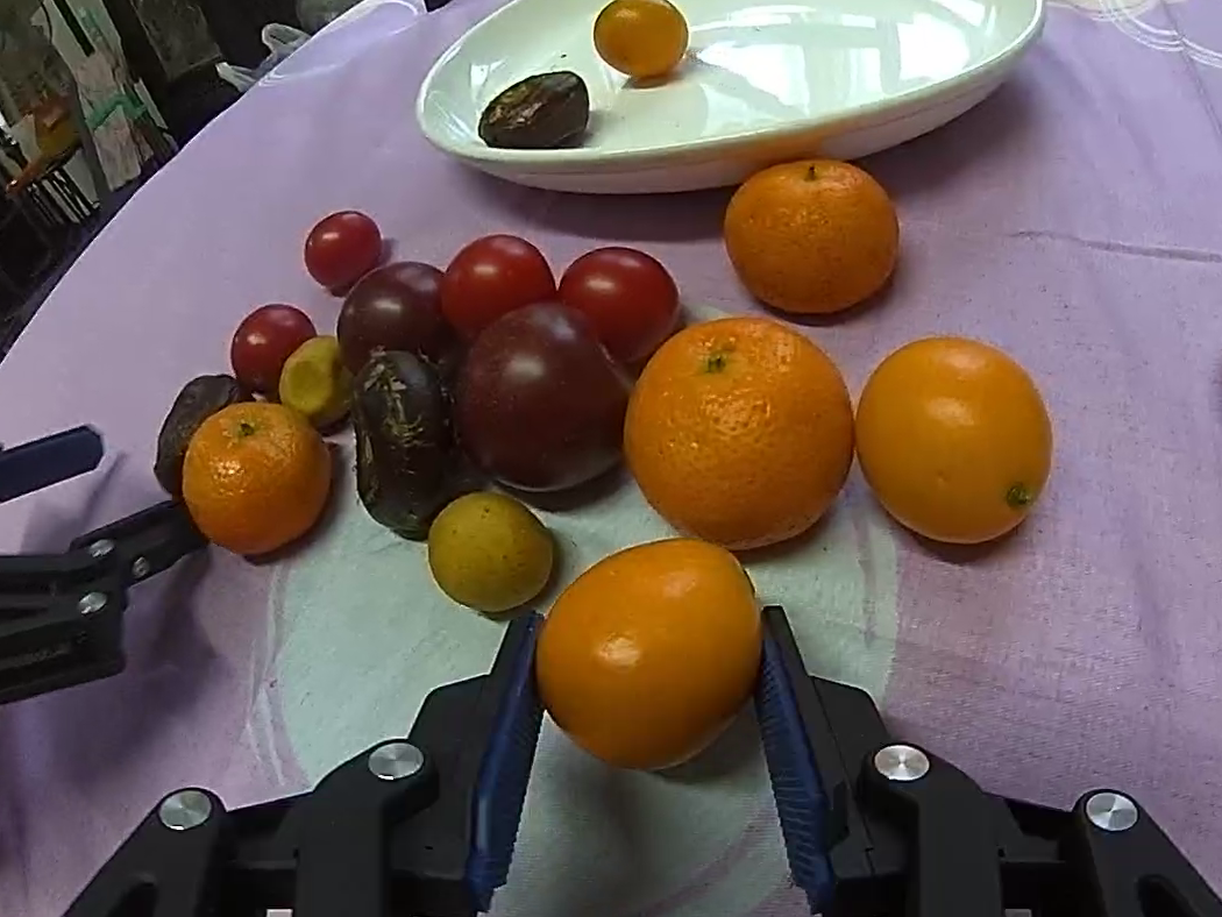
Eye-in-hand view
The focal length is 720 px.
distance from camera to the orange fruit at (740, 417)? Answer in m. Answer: 0.125 m
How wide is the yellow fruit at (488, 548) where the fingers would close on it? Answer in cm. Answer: 2.6 cm
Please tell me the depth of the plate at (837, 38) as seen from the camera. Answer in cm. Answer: 25.6 cm
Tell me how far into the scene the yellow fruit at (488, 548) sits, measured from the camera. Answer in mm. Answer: 139 mm
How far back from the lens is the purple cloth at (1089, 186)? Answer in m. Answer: 0.181 m
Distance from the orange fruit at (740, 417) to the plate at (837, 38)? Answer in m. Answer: 0.219 m
